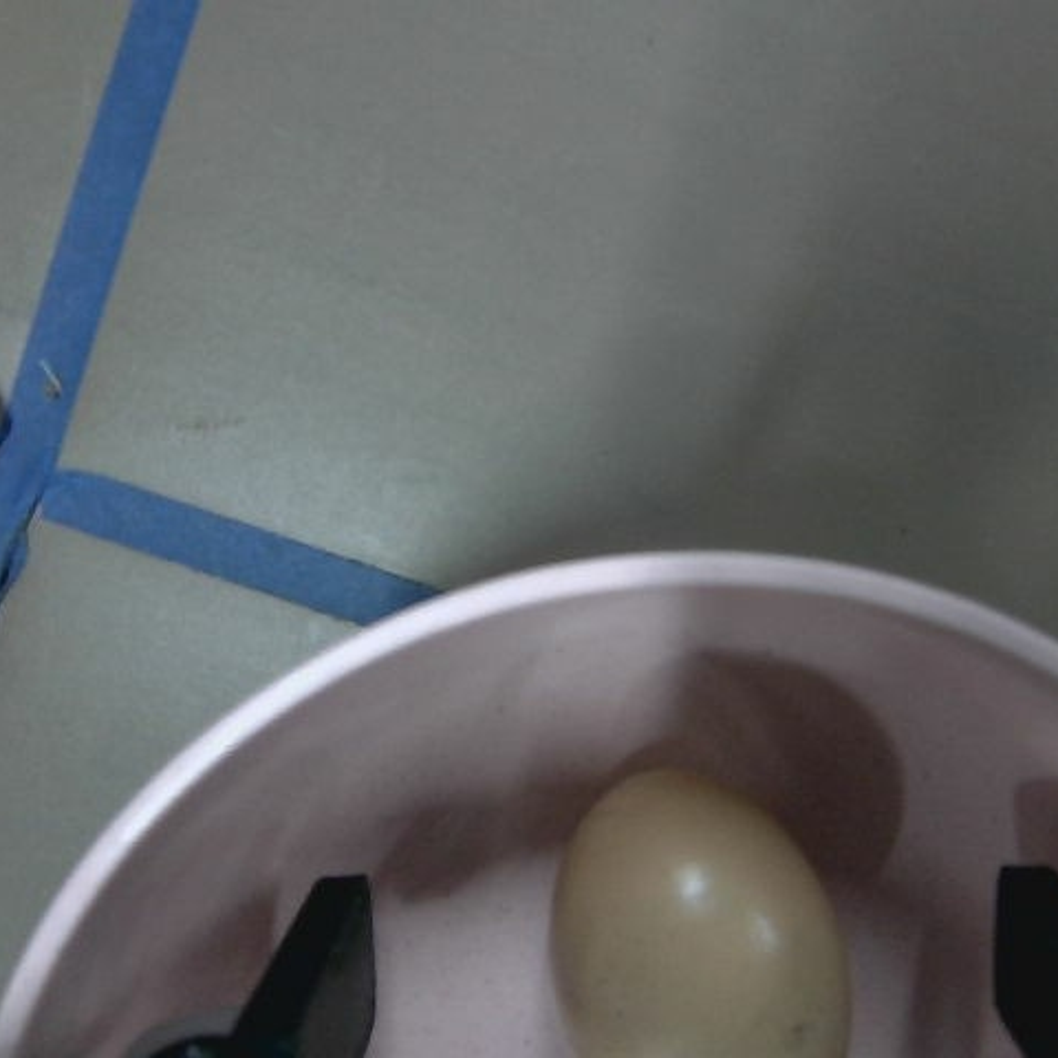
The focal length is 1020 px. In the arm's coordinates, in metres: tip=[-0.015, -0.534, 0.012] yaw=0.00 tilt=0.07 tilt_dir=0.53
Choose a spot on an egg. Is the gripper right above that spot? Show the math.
Egg: pixel (695, 935)
Where the gripper would land: (675, 898)
Offset right in the picture ≈ 0.000 m
Offset up in the picture ≈ 0.004 m
Picture right, in the arm's axes = (cos(yaw), sin(yaw)) = (cos(0.00), sin(0.00)) = (1.000, 0.000)
Picture up, in the arm's axes = (-sin(yaw), cos(yaw)) = (0.000, 1.000)
Move = offset right · picture right + offset up · picture up = 0.000 · (1.000, 0.000) + 0.004 · (0.000, 1.000) = (0.000, 0.004) m
Target = tip + move = (-0.015, -0.534) + (0.000, 0.004) = (-0.015, -0.530) m
Distance to move = √(0.000² + 0.004²) = 0.004 m
Lined up (within 0.02 m)? 0.004 < 0.02, so yes
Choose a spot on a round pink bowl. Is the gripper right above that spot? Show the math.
Round pink bowl: pixel (922, 737)
Where the gripper would land: (675, 898)
Offset right in the picture ≈ 0.034 m
Offset up in the picture ≈ 0.029 m
Picture right, in the arm's axes = (cos(yaw), sin(yaw)) = (cos(0.00), sin(0.00)) = (1.000, 0.000)
Picture up, in the arm's axes = (-sin(yaw), cos(yaw)) = (0.000, 1.000)
Move = offset right · picture right + offset up · picture up = 0.034 · (1.000, 0.000) + 0.029 · (0.000, 1.000) = (0.034, 0.029) m
Target = tip + move = (-0.015, -0.534) + (0.034, 0.029) = (0.019, -0.505) m
Distance to move = √(0.034² + 0.029²) = 0.045 m
Lined up (within 0.02 m)? 0.045 ≥ 0.02, so no
